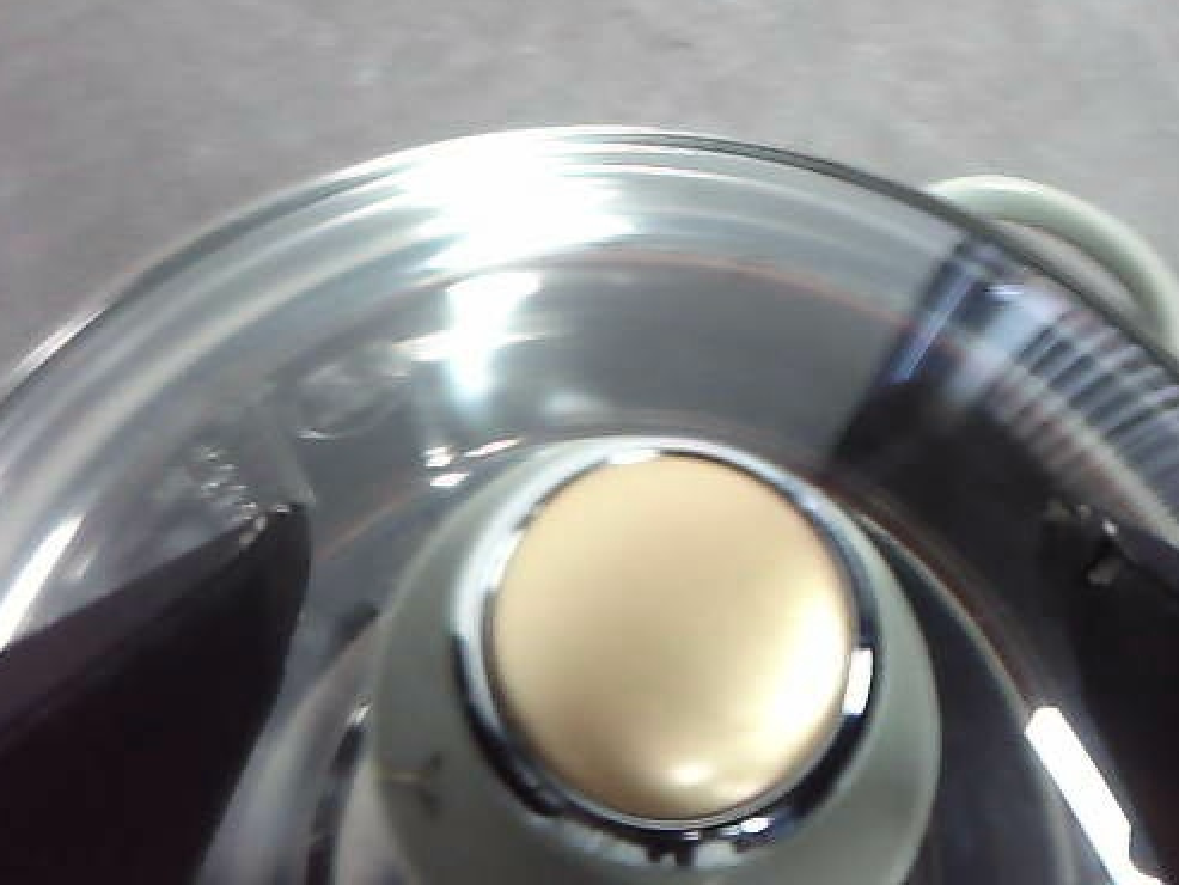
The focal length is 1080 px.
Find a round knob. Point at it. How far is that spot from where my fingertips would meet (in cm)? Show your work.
Where the fingertips would meet: at (676, 531), depth: about 13.3 cm
Round knob: at (673, 635), depth: about 12.2 cm
Ahead = object depth - fingertip depth = 12.2 - 13.3 = -1.1 cm
Right of the fingertips: about 0.0 cm
Down from the fingertips: about 0.9 cm
Distance = sqrt(ahead^2 + right^2 + down^2) = sqrt((-1.1)^2 + 0.0^2 + 0.9^2) = 1.4 cm
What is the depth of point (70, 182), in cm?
38.5
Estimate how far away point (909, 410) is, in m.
0.24
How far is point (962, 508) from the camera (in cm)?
24.5
